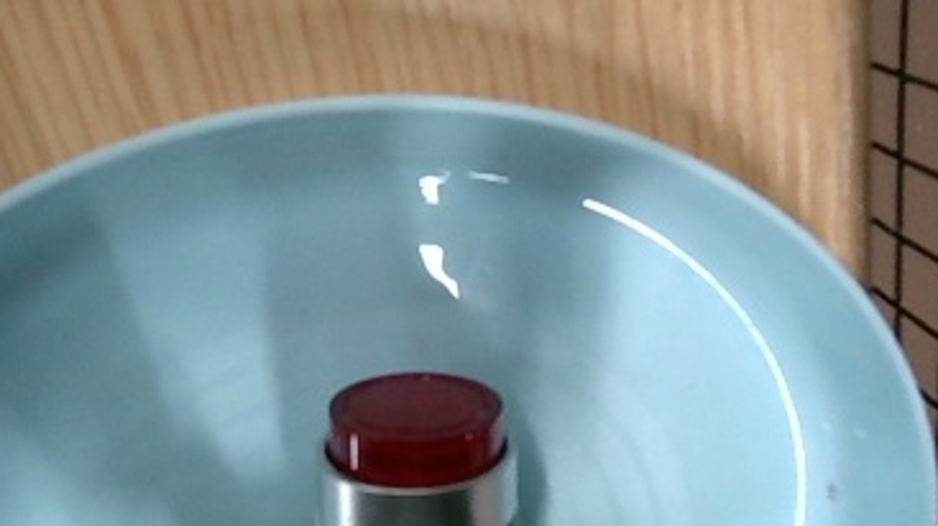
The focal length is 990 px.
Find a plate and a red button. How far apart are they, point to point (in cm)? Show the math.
Plate: pixel (21, 483), depth ≈ 15.0 cm
Red button: pixel (407, 430), depth ≈ 12.5 cm
Offset in the image plane ≈ 6.2 cm
Depth offset = 15.0 − 12.5 = 2.5 cm
Distance = √(offset in the image plane² + depth offset²) = √(6.2² + 2.5²) = 6.7 cm
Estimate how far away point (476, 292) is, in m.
0.150
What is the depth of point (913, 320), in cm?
36.6
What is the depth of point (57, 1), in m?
0.125
